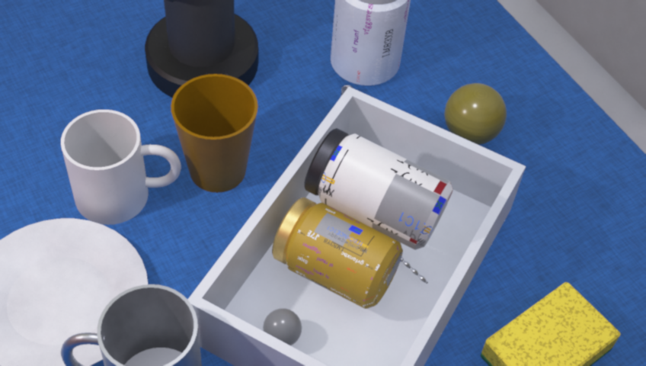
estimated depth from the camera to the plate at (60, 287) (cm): 96
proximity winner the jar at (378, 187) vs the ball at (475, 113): jar
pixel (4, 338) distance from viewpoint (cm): 92
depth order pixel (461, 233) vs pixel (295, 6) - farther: pixel (295, 6)
